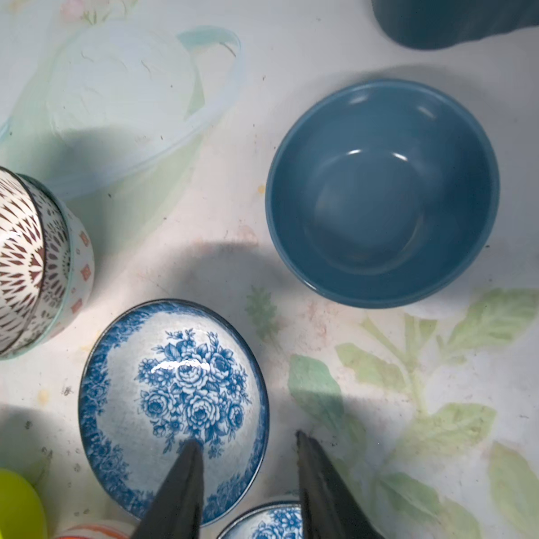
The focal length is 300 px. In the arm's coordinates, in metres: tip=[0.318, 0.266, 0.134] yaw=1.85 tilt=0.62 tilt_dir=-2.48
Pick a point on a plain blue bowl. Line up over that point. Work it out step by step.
Plain blue bowl: pixel (384, 186)
Going straight down, the gripper lands at: (287, 373)
Error right in the image ≈ 0.066 m
Error up in the image ≈ 0.118 m
Image right, in the arm's axes = (cos(yaw), sin(yaw)) = (cos(1.85), sin(1.85)) = (-0.276, 0.961)
Image up, in the arm's axes = (-sin(yaw), cos(yaw)) = (-0.961, -0.276)
Move = error right × image right + error up × image up = 0.066 × (-0.276, 0.961) + 0.118 × (-0.961, -0.276) = (-0.132, 0.031) m
Target = tip + move = (0.318, 0.266) + (-0.132, 0.031) = (0.186, 0.297) m
Distance to move = √((-0.132)² + 0.031²) = 0.136 m
Lined up before moving (within 0.02 m)? 0.136 ≥ 0.02, so no
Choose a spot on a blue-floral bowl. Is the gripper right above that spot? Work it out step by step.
Blue-floral bowl: pixel (171, 384)
Going straight down, the gripper lands at: (287, 373)
Error right in the image ≈ -0.076 m
Error up in the image ≈ -0.006 m
Image right, in the arm's axes = (cos(yaw), sin(yaw)) = (cos(1.85), sin(1.85)) = (-0.276, 0.961)
Image up, in the arm's axes = (-sin(yaw), cos(yaw)) = (-0.961, -0.276)
Move = error right × image right + error up × image up = -0.076 × (-0.276, 0.961) + (-0.006) × (-0.961, -0.276) = (0.027, -0.071) m
Target = tip + move = (0.318, 0.266) + (0.027, -0.071) = (0.345, 0.195) m
Distance to move = √(0.027² + (-0.071)²) = 0.076 m
Lined up (within 0.02 m)? 0.076 ≥ 0.02, so no
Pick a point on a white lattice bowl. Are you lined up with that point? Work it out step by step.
White lattice bowl: pixel (6, 248)
Going straight down, the gripper lands at: (287, 373)
Error right in the image ≈ -0.209 m
Error up in the image ≈ 0.085 m
Image right, in the arm's axes = (cos(yaw), sin(yaw)) = (cos(1.85), sin(1.85)) = (-0.276, 0.961)
Image up, in the arm's axes = (-sin(yaw), cos(yaw)) = (-0.961, -0.276)
Move = error right × image right + error up × image up = -0.209 × (-0.276, 0.961) + 0.085 × (-0.961, -0.276) = (-0.024, -0.224) m
Target = tip + move = (0.318, 0.266) + (-0.024, -0.224) = (0.294, 0.042) m
Distance to move = √((-0.024)² + (-0.224)²) = 0.225 m
Lined up (within 0.02 m)? 0.225 ≥ 0.02, so no
